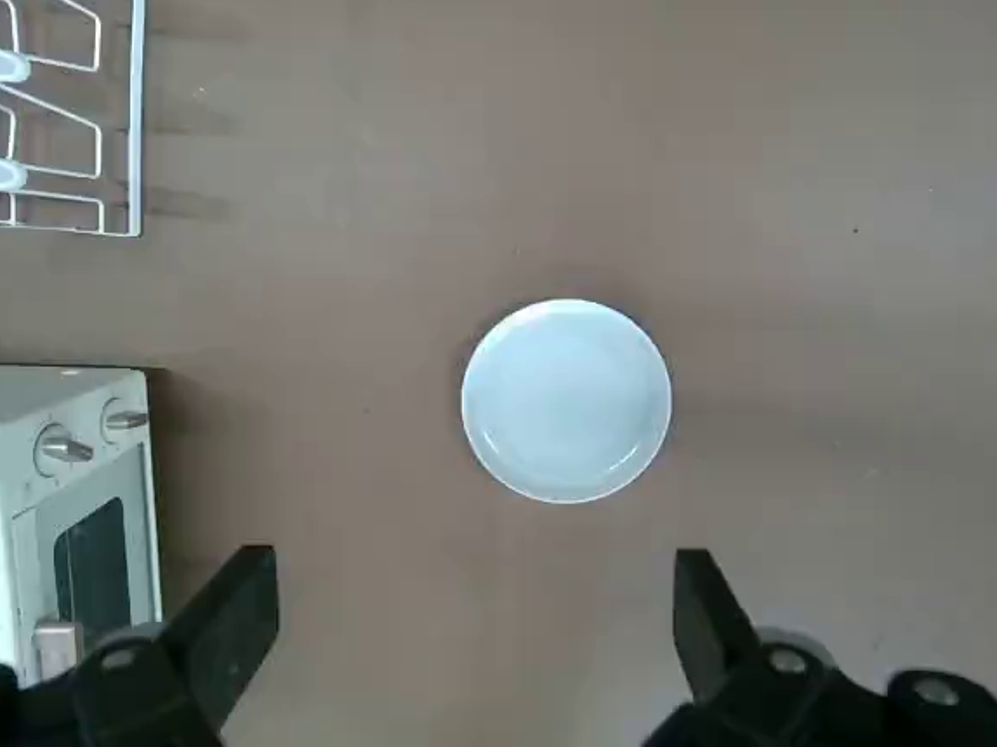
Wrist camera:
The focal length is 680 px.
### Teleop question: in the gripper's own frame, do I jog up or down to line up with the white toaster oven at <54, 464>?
Down

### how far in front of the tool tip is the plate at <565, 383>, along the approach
44 cm

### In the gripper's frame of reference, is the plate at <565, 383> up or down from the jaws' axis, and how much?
Down by 4 cm

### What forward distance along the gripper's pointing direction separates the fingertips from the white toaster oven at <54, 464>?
30 cm

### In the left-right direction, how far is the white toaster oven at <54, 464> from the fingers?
Left by 32 cm

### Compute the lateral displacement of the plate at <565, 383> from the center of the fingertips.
Right by 5 cm

